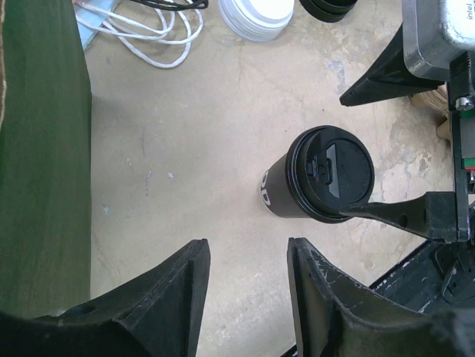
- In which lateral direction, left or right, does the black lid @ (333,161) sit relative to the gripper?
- Right
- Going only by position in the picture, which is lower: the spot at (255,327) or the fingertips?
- The spot at (255,327)
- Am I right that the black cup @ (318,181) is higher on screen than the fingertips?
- Yes
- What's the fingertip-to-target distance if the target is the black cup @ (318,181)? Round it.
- Approximately 15 centimeters
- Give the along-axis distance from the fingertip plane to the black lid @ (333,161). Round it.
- Approximately 13 centimeters
